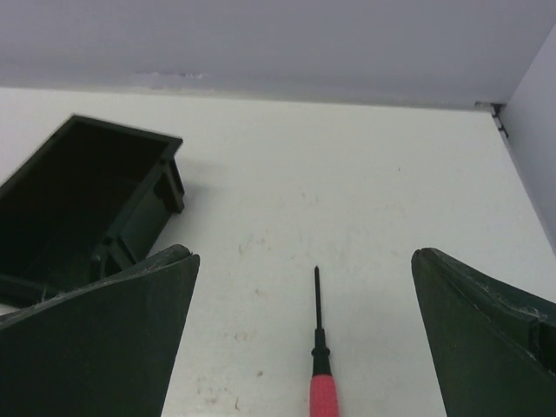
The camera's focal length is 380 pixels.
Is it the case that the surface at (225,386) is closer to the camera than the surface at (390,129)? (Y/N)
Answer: Y.
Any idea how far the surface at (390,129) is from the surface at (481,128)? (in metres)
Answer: Around 0.134 m, point to point.
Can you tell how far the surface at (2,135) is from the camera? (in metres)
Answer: 0.490 m.
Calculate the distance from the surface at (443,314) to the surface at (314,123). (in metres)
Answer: Approximately 0.418 m.
